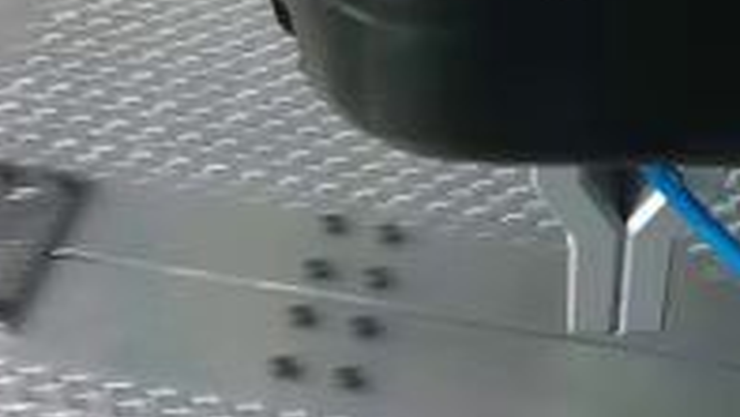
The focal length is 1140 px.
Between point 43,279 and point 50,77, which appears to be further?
point 50,77

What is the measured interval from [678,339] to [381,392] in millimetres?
145

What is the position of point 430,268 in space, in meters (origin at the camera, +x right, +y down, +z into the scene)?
(0.030, 0.030, 0.574)

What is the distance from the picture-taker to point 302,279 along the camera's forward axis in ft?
1.877

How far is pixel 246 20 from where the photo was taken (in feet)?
2.328

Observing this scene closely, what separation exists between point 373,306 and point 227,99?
0.557 feet

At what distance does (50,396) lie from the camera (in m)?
0.533

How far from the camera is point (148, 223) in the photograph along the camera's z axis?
60.0 centimetres

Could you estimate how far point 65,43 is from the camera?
69.7cm

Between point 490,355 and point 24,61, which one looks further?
point 24,61

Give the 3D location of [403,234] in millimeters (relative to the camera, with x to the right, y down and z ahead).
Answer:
(17, 13, 589)

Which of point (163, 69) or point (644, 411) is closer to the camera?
point (644, 411)

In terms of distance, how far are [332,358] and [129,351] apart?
0.093 m

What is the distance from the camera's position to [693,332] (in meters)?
0.538

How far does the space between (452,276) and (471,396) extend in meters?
0.072

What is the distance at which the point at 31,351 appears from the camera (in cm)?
55.1

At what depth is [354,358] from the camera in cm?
53.8

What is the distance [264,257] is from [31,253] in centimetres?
11.1

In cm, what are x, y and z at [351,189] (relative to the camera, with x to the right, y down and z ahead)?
(-1.0, -1.0, 61.2)

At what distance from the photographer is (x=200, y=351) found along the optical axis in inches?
21.49

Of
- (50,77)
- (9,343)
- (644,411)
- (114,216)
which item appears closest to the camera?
(644,411)

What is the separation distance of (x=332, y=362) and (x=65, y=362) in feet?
0.393

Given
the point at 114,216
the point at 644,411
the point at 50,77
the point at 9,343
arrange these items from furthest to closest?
the point at 50,77 > the point at 114,216 > the point at 9,343 > the point at 644,411
